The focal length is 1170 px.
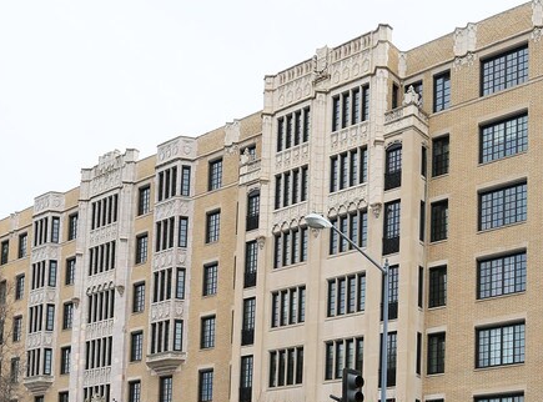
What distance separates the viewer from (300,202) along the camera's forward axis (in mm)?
60576

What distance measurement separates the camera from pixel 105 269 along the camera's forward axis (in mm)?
75158

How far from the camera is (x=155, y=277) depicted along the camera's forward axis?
232ft

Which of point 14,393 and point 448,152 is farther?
point 14,393

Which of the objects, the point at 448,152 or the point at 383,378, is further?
the point at 448,152

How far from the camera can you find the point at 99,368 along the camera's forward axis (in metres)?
73.6

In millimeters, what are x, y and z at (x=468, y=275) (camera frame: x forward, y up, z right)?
(52940, -3373, 9000)

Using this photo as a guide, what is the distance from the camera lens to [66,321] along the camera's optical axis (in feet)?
258

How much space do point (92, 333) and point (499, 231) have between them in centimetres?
3219

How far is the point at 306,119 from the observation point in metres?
61.7

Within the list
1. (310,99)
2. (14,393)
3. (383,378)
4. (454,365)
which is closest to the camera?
(383,378)

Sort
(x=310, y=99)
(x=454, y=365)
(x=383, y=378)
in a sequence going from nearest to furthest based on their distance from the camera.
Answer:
(x=383, y=378), (x=454, y=365), (x=310, y=99)

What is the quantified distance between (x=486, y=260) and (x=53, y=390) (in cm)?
3636

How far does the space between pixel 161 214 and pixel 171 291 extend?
5329 mm

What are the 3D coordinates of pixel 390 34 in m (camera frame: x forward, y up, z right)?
(58.94, 8.30, 5.93)

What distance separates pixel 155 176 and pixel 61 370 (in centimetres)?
1530

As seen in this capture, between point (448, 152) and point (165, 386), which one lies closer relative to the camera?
point (448, 152)

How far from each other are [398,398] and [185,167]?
24.4 meters

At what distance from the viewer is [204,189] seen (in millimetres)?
69611

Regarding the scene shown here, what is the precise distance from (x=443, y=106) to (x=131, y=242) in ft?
82.6

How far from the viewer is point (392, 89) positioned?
58.3m

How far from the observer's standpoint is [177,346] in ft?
221

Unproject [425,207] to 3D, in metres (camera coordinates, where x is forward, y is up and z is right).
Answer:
(55.61, -0.32, 7.32)
